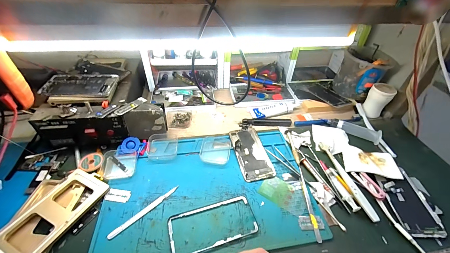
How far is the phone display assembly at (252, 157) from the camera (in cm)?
45.9
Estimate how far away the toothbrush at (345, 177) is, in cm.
42.1
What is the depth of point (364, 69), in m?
0.55
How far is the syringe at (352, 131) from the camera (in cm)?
51.9
